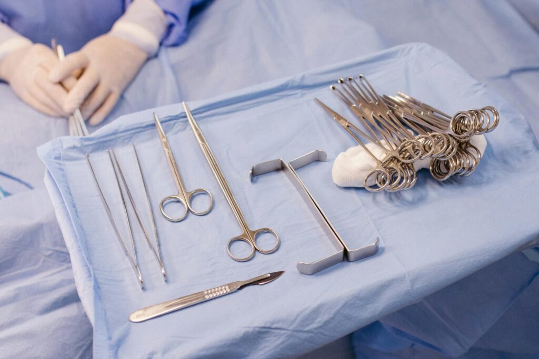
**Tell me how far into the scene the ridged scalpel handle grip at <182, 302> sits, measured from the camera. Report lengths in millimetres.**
Depth: 654 millimetres.

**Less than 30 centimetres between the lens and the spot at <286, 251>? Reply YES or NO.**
NO

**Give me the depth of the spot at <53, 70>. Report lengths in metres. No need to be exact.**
Its depth is about 0.96 metres.

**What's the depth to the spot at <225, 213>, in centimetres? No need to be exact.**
73 centimetres, roughly.

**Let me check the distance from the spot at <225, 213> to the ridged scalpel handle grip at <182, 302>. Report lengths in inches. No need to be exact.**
Estimated: 5 inches.

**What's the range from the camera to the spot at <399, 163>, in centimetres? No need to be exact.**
Roughly 73 centimetres from the viewpoint.

